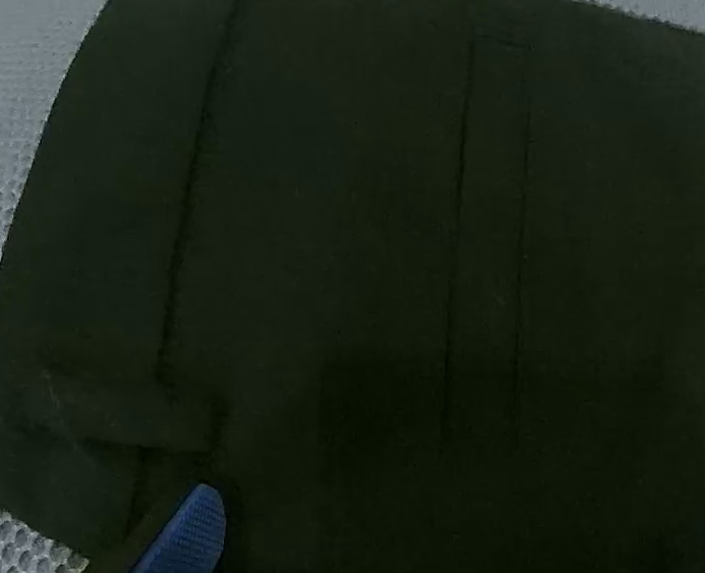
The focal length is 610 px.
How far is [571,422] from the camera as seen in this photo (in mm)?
124

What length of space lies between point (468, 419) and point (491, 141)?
0.07 meters

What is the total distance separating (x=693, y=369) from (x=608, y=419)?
0.03 metres

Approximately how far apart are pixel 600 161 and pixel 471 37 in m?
0.05

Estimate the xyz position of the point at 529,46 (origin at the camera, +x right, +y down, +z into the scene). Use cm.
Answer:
(4.6, -6.6, 15.1)

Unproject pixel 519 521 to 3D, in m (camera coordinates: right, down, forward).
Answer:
(0.034, 0.050, 0.117)

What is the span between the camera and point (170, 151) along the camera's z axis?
0.14 meters

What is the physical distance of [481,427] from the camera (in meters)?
0.12

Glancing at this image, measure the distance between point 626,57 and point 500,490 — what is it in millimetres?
125

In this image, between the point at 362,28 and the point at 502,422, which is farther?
the point at 362,28

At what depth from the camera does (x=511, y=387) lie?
127 mm

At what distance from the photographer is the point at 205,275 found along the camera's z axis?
13.1 centimetres

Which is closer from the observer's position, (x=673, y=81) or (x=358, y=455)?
(x=358, y=455)

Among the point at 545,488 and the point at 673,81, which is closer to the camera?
the point at 545,488

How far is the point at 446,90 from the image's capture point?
145mm

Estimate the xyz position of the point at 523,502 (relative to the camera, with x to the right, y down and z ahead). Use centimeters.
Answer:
(3.5, 4.6, 11.8)

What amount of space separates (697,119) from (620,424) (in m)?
0.09

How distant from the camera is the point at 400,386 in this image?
0.415 ft

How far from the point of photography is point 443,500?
0.392ft

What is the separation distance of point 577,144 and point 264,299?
86 mm

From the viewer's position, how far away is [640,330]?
0.426ft
